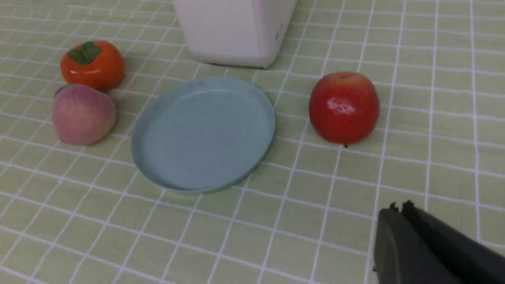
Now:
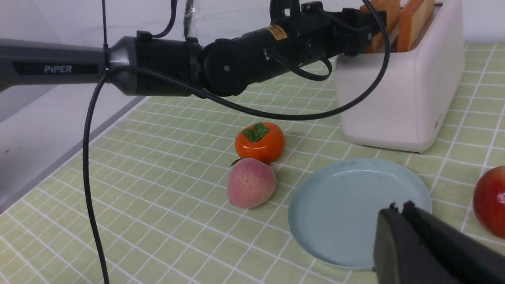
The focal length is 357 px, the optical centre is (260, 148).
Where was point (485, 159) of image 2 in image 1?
[322, 70]
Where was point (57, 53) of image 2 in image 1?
moved
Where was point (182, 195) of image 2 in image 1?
[1, 138]
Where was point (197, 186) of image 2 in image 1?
[19, 126]
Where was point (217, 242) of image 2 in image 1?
[51, 187]
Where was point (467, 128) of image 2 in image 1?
[307, 41]
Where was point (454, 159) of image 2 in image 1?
[296, 72]
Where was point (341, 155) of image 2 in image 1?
[189, 75]
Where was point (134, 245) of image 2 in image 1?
out of view
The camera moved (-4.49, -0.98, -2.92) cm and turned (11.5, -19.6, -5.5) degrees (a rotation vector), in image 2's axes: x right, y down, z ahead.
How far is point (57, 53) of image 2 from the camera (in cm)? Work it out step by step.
Same point in image 1: it moved, so can't triangulate
Depth by eye ≈ 33.1 cm
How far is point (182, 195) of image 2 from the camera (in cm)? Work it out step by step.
Same point in image 1: (1, 138)
Lens distortion: small
Corrected for the turn = (1, 138) rotated by (-11.5, 19.6, 5.5) degrees = (153, 191)
Disparity in x = 153 − 182 = -29 px
Pixels from centre = 153 − 260 = -107 px
Depth = (focal length × move right − pixels from centre × move ahead) ÷ disparity = (357 × (-4.49) − (-107) × (-2.92)) ÷ (-29) = (-1602.93 − 312.44) ÷ (-29) = -1915.37 ÷ (-29) = 66.0 cm
